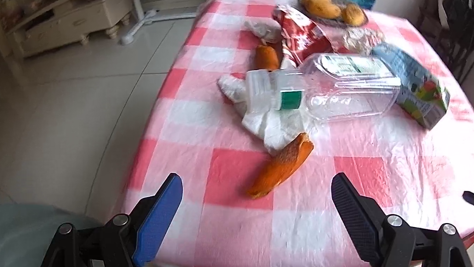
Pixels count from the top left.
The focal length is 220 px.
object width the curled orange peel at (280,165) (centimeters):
2.2
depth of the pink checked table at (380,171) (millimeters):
182
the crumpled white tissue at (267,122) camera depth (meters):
0.202
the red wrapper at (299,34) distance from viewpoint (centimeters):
29.0
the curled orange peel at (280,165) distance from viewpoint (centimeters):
16.8
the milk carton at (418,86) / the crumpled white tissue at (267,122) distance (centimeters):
18.6
